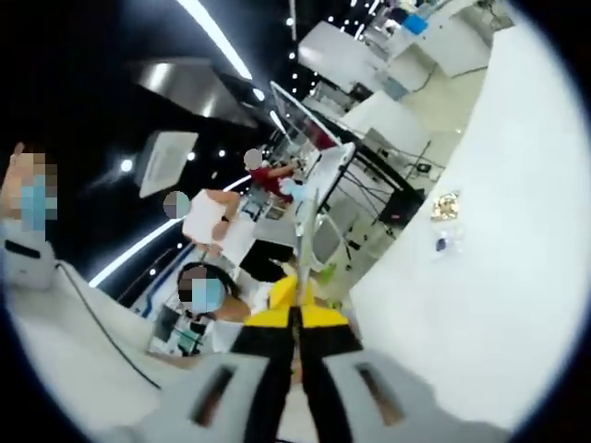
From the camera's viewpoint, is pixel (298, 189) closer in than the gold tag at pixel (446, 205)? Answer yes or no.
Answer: No.
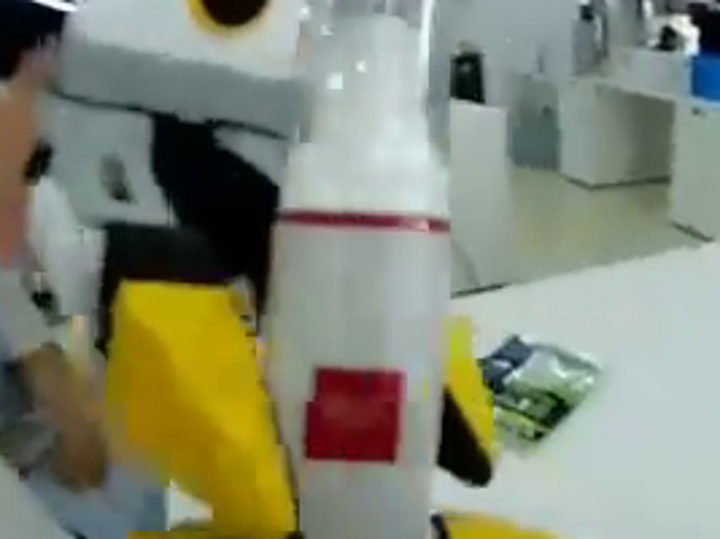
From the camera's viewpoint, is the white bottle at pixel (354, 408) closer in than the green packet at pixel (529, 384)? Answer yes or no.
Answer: Yes.
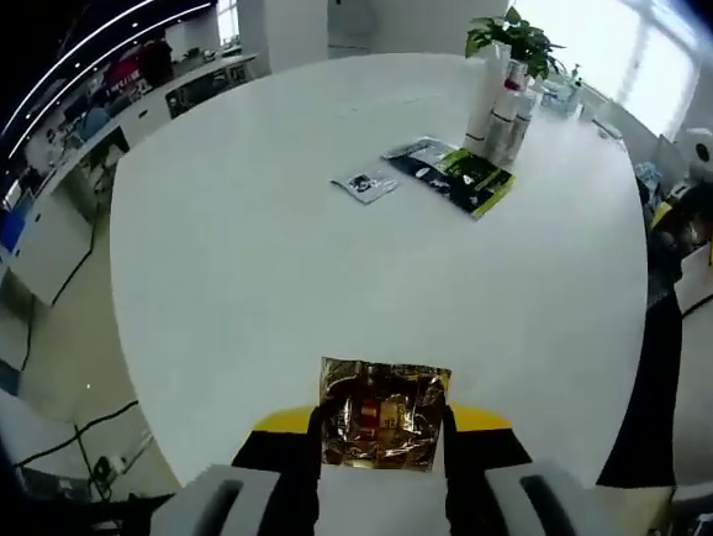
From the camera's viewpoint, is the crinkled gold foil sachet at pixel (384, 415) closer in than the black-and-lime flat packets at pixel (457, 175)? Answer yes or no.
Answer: Yes.
